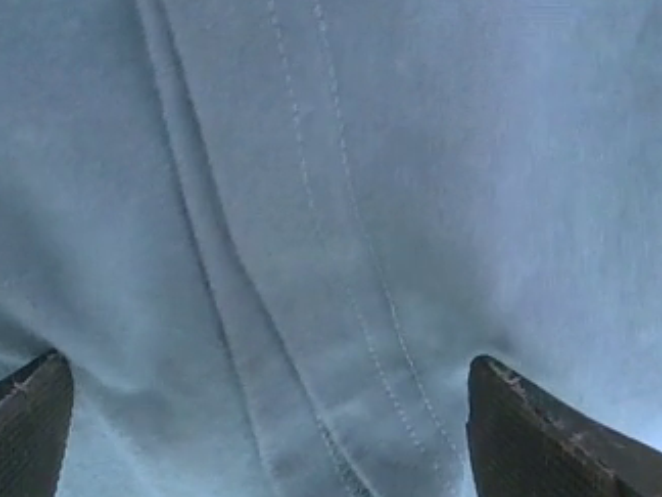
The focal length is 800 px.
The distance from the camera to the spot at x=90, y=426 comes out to 148 mm.
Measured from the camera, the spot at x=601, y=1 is 138 mm away.
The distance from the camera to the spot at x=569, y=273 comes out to 155 mm.
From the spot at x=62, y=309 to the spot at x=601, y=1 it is 105 mm.
